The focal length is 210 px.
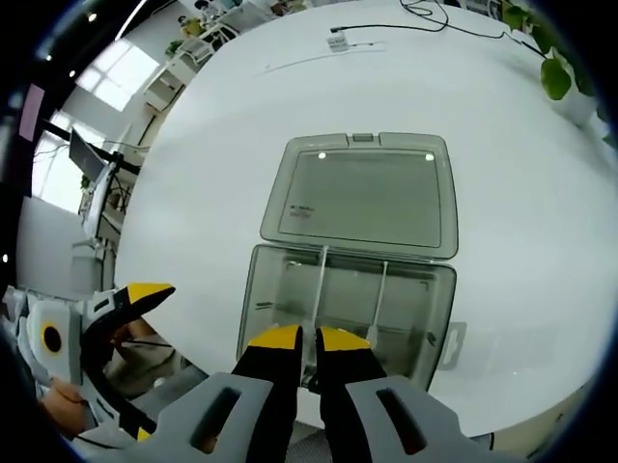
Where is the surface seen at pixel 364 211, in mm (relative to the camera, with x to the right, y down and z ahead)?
(46, -20, 166)

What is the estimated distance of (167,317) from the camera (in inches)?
10.74

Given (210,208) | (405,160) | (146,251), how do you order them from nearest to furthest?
(405,160) → (210,208) → (146,251)

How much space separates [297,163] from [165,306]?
1.064ft

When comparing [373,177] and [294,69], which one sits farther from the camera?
[294,69]

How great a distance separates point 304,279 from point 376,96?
251 millimetres

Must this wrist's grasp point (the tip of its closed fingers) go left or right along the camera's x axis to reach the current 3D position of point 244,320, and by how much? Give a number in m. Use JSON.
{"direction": "left", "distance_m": 0.061}

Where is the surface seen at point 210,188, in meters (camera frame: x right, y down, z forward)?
(-0.158, -0.075, 0.290)

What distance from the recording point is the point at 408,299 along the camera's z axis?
158 millimetres

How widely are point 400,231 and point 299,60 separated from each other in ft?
1.325

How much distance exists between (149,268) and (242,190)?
0.284 meters

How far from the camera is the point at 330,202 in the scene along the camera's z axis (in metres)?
0.179

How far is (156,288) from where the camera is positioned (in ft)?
0.457

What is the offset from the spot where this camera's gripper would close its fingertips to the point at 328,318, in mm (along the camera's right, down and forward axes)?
(14, 16, 55)

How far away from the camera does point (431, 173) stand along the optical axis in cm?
15.2

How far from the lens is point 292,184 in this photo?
19.8 centimetres

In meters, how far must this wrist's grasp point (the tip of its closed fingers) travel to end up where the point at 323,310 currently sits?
0.060

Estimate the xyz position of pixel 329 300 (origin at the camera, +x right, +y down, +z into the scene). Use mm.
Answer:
(19, 61, 184)

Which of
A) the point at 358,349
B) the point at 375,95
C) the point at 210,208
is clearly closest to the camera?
the point at 358,349

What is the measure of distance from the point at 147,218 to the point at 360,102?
19.72 inches

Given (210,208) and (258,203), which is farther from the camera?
(210,208)

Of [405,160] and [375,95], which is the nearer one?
[405,160]

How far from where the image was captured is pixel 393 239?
0.491 feet

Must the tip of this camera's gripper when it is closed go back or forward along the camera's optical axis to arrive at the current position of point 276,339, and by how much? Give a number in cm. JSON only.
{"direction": "back", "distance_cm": 3.5}

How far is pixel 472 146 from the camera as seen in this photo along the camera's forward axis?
160 mm

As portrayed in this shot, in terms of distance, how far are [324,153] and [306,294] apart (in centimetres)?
14.2

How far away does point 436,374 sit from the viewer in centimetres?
12.9
